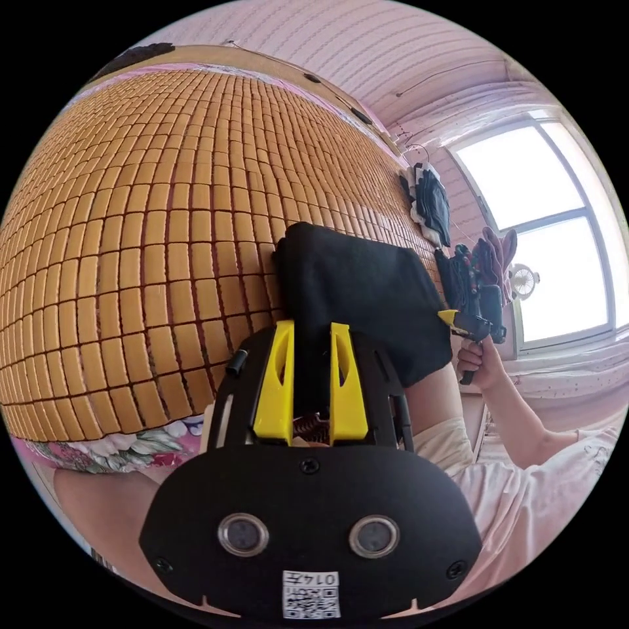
(1) Relative to the camera, is the surface at (217, 336) nearer than the surface at (261, 253)?
Solution: Yes
(2) Which is further off, the surface at (274, 198) or the surface at (193, 372)?
Solution: surface at (274, 198)
(3) What depth does the camera see the surface at (280, 313) at? Report lengths in millimetres. Number only.
Solution: 203
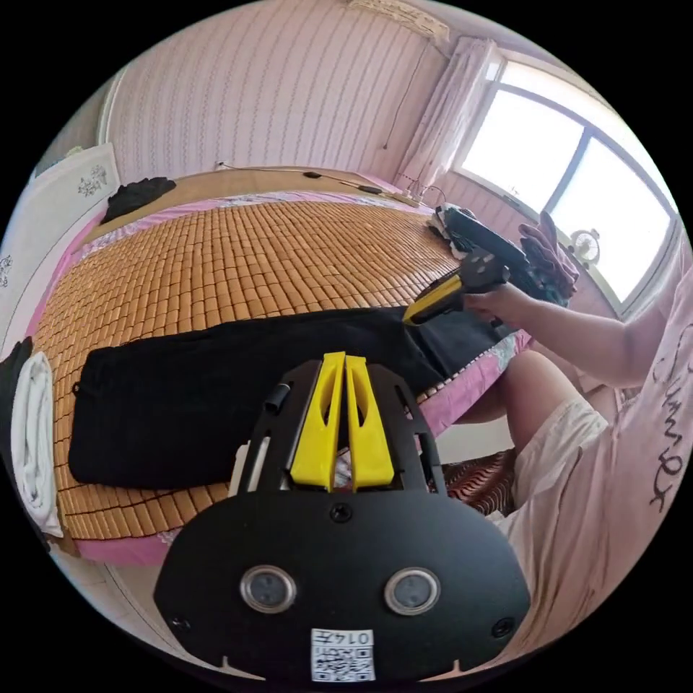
(4) Relative to the camera, is the pink sheet located at (469, 382) nearer than the black long pants located at (238, 404)?
Solution: No
(5) Which is further off, the woven bamboo-tile mat located at (238, 267) or the surface at (341, 196)?
Solution: surface at (341, 196)
(6) What depth does the camera see the surface at (253, 303) at? Report lengths in millimetres. Number only.
Solution: 332
